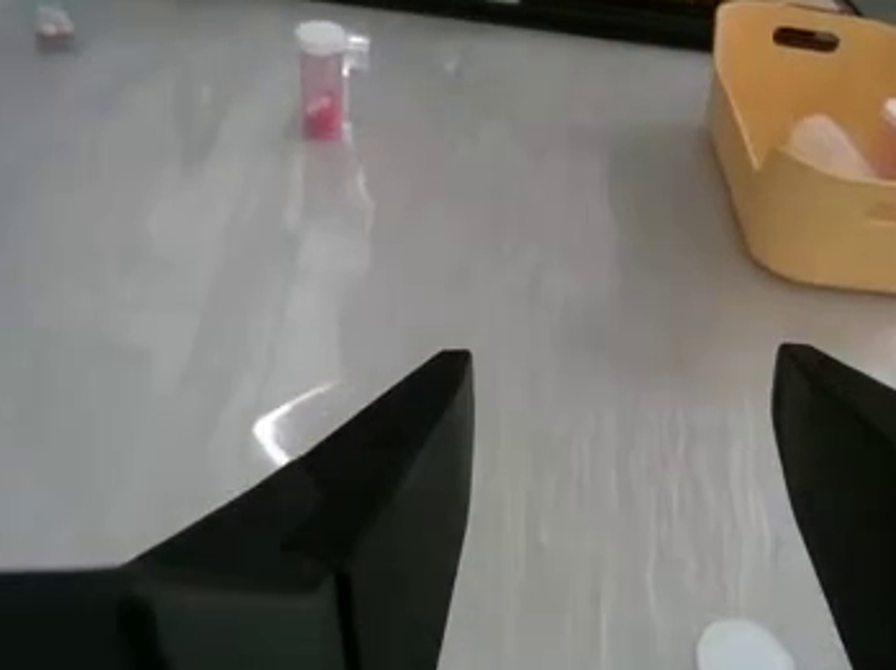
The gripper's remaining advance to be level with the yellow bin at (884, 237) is 11.7 in.
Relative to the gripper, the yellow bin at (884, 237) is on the right.
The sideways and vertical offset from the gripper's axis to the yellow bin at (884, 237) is 5.9 in right and 3.3 in down.
